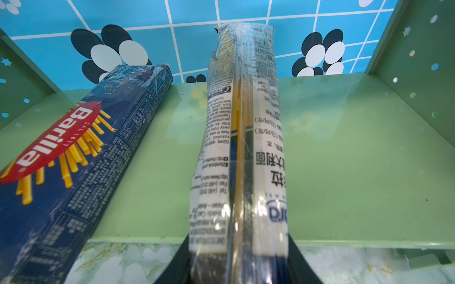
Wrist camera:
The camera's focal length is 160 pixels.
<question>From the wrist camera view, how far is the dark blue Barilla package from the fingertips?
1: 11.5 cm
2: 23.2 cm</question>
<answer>1</answer>
